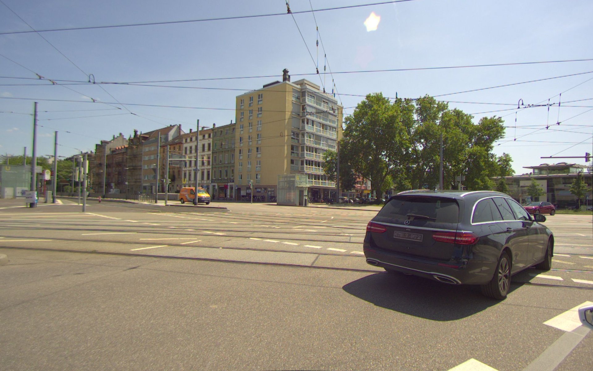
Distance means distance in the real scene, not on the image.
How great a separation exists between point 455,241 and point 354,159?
54331mm

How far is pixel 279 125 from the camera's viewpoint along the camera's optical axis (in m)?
59.7

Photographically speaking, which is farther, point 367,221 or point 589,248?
point 589,248

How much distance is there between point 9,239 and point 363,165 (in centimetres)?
5259

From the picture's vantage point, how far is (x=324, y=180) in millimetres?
66911

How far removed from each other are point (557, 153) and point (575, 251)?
31.4 meters

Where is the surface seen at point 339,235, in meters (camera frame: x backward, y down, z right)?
(-9.98, 1.50, 1.35)

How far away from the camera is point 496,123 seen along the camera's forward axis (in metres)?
57.2

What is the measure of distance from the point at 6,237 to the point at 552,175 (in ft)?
306

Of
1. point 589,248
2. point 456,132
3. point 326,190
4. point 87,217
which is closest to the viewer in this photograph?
point 589,248

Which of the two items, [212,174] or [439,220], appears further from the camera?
[212,174]

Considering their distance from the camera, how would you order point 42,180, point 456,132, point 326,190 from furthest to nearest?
point 326,190, point 456,132, point 42,180

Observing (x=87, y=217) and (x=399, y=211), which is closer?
(x=399, y=211)

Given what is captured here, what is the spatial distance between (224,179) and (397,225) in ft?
228

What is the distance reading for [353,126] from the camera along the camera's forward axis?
5719cm

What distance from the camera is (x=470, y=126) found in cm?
5891

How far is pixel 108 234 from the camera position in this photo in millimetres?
8965

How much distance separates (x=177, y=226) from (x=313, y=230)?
513 cm

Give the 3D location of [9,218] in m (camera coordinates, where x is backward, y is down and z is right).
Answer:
(-12.87, 1.24, -12.25)

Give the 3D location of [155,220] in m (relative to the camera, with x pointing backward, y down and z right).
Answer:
(-13.08, 1.37, -6.18)

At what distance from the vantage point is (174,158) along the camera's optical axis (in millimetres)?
38933

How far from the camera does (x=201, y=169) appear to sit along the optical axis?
7850 cm

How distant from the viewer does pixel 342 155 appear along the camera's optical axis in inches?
2311
